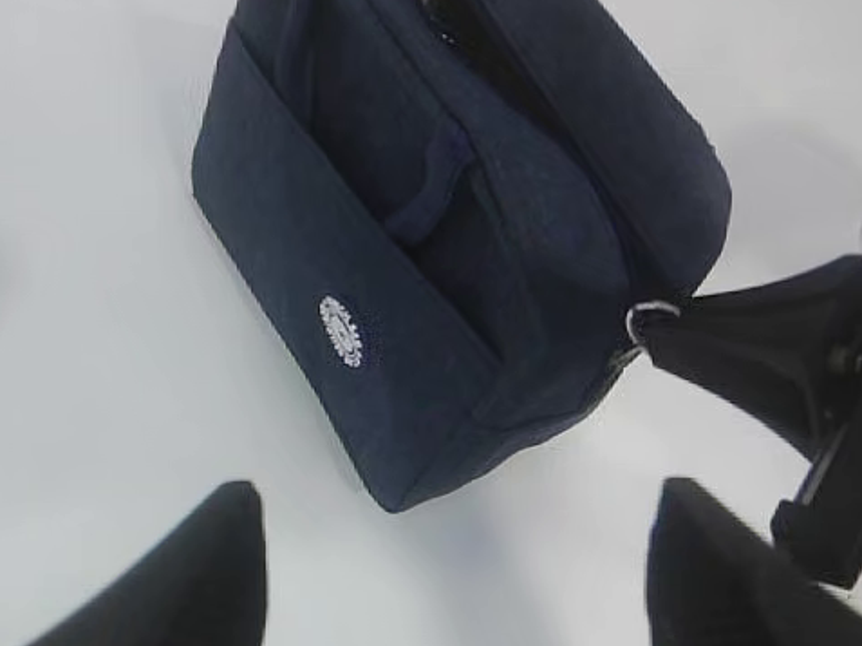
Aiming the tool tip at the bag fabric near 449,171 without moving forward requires zero centimetres left and one centimetre up.
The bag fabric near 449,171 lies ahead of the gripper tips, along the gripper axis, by nineteen centimetres.
